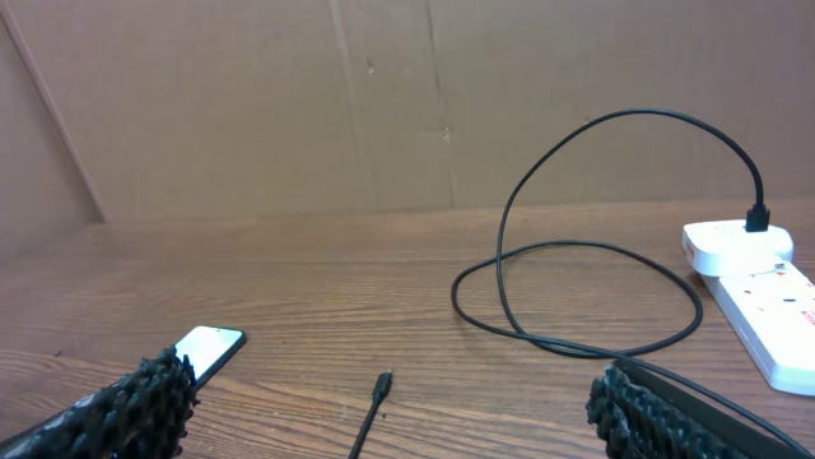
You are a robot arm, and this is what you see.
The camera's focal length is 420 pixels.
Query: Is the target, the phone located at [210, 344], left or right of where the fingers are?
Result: For the phone located at [210, 344], it's left.
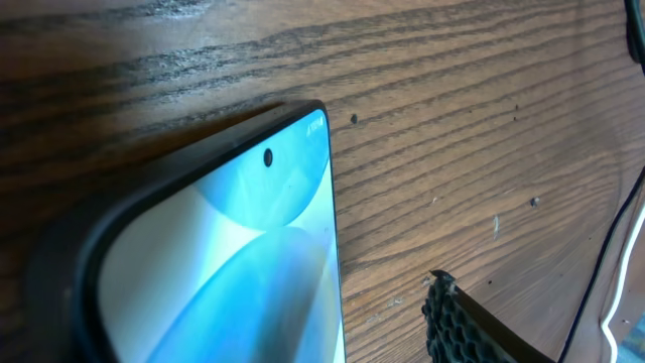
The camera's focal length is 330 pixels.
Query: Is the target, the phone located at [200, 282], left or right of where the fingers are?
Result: For the phone located at [200, 282], it's left.
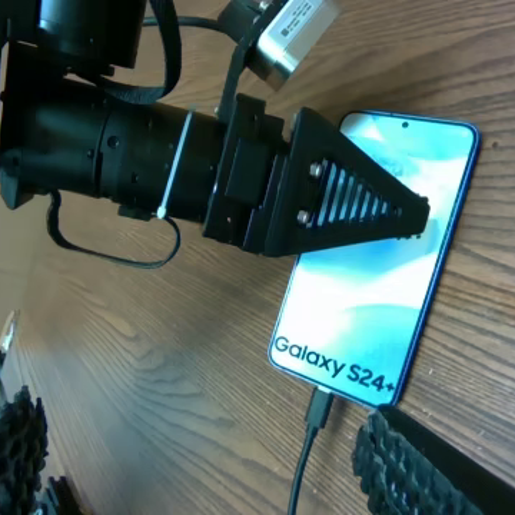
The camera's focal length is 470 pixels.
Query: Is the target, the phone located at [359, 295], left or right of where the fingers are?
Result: For the phone located at [359, 295], it's right.
